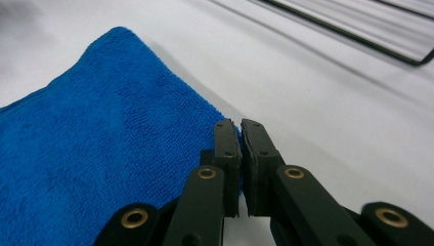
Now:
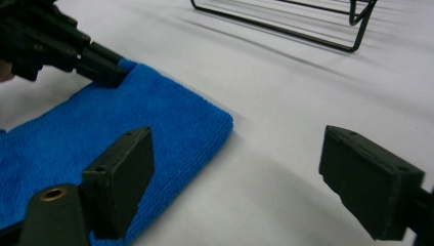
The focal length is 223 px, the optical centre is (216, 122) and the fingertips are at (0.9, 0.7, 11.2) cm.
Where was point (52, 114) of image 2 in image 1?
[27, 105]
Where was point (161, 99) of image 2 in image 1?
[165, 109]
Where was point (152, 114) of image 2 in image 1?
[151, 130]
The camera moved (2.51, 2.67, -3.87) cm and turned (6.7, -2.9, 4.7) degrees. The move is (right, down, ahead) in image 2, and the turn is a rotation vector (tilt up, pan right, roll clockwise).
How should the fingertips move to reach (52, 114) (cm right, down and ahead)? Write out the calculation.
Match in image 1: (27, 105)
Lens distortion: small
Without the rotation = (27, 105) rotated by (-6.7, 2.9, -4.7) degrees = (46, 146)
Disparity in y = 146 - 114 = 32 px
Pixels from centre = 146 - 122 = 24 px
Depth = (focal length × move down - pixels from centre × move ahead) / disparity = (223 × 2.67 - 24 × (-3.87)) / 32 = (595.41 - (-92.88)) / 32 = 688.29 / 32 = 21.5 cm
Right of the camera ≈ -16.0 cm
Down from the camera ≈ -0.8 cm
Offset = (right, down, depth) - fingertips = (-16.0, -0.8, 21.5) - (0.9, 0.7, 11.2) = (-16.9, -1.5, 10.3) cm
If I closed now, would that point be between the fingertips? no
